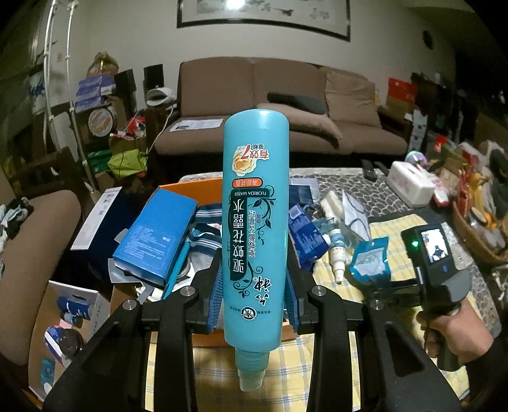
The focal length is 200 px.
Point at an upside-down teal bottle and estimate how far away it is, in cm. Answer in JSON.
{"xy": [255, 203], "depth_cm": 9.3}
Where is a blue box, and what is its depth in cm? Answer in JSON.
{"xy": [155, 234], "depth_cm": 24.7}
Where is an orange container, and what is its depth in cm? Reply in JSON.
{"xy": [203, 186], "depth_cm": 39.1}
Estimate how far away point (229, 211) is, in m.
0.098
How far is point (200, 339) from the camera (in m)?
0.193
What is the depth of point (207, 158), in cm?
108.5
